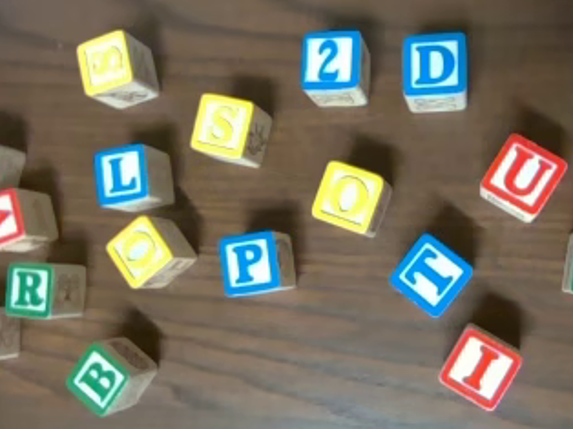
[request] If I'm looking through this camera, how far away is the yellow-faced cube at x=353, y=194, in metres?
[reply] 0.291 m
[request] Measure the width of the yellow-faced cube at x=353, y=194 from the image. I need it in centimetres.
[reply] 3.4 cm
